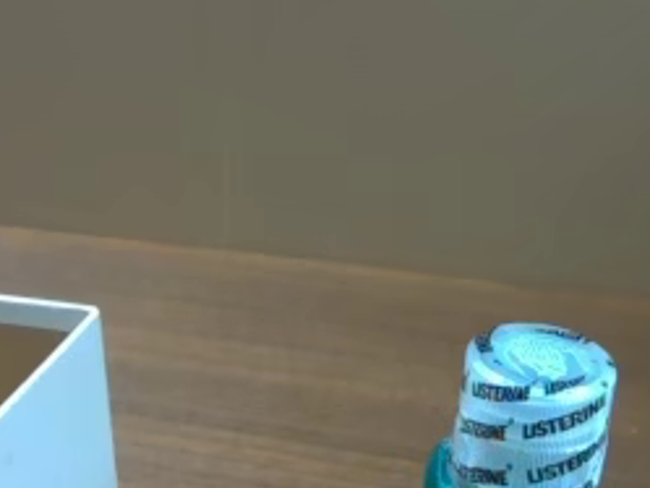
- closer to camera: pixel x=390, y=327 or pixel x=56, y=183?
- Pixel x=390, y=327.
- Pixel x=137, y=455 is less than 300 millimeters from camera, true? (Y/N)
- N.
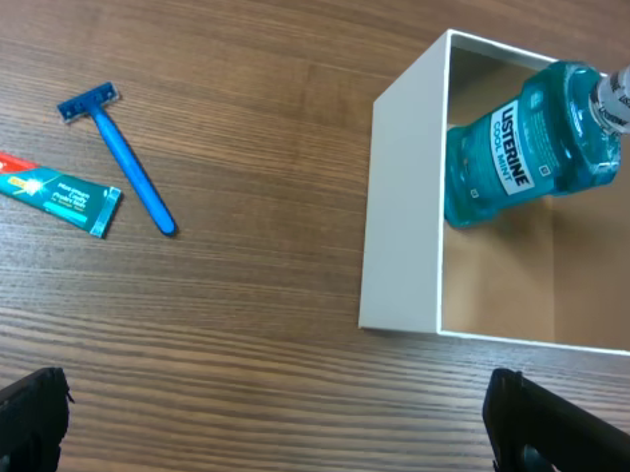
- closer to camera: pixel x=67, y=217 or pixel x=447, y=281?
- Pixel x=67, y=217.
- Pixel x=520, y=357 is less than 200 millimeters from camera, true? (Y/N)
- N.
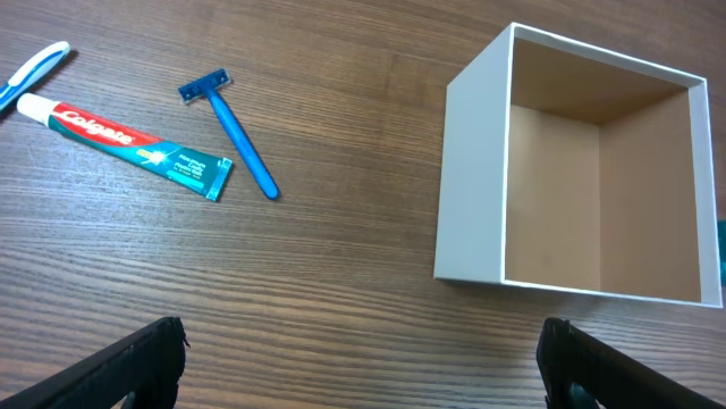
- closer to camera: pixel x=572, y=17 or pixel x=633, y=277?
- Pixel x=633, y=277.
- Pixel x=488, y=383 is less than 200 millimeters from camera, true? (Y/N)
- N.
